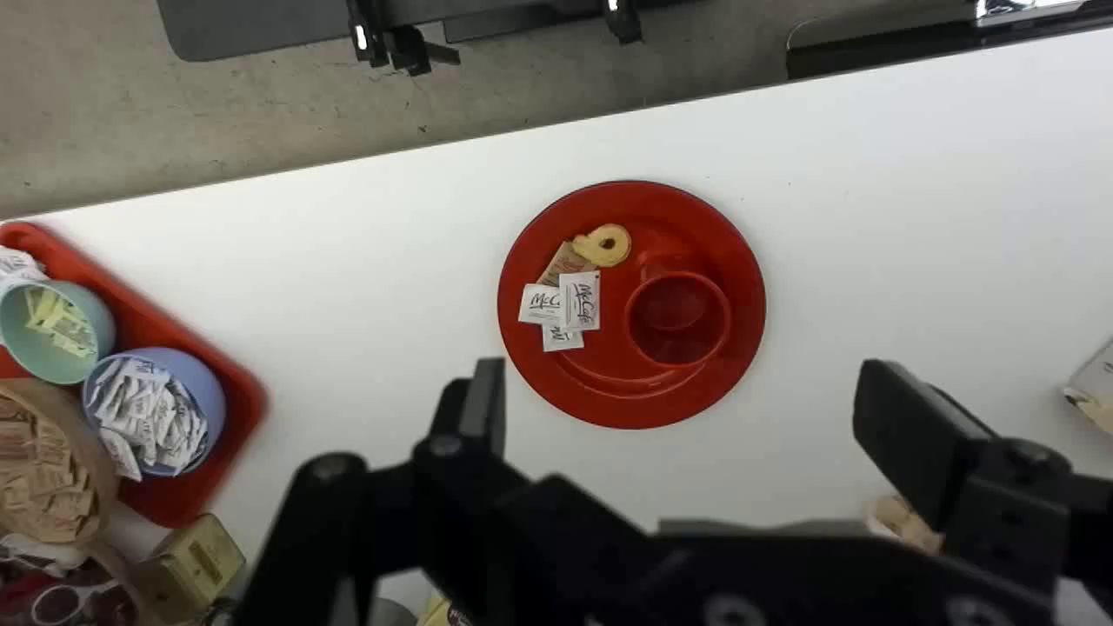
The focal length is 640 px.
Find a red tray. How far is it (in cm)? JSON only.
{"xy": [236, 401], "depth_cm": 73.9}
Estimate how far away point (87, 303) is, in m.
0.679
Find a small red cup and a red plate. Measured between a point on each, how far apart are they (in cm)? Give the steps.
Small red cup: at (678, 319), depth ≈ 62.9 cm
Red plate: at (630, 412), depth ≈ 66.8 cm
Difference in the image plane ≈ 10.7 cm
Depth difference = 66.8 − 62.9 = 3.9 cm
Total distance = √(difference in the image plane² + depth difference²) = √(10.7² + 3.9²) = 11.4 cm
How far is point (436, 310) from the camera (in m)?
0.677
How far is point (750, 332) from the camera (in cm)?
61.6
